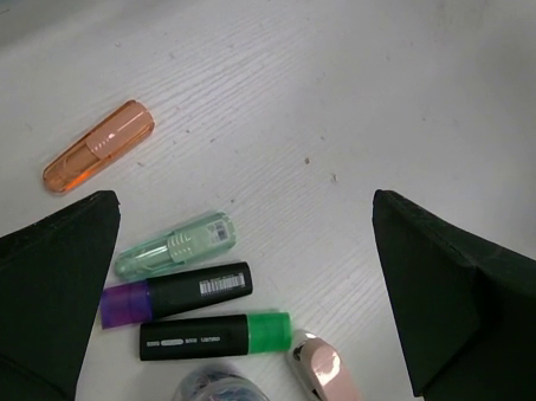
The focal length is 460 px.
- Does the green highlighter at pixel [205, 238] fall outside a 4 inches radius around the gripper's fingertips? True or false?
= True.
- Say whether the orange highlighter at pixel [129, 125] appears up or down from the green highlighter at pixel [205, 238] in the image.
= up
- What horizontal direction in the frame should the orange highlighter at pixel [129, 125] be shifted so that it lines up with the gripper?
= right
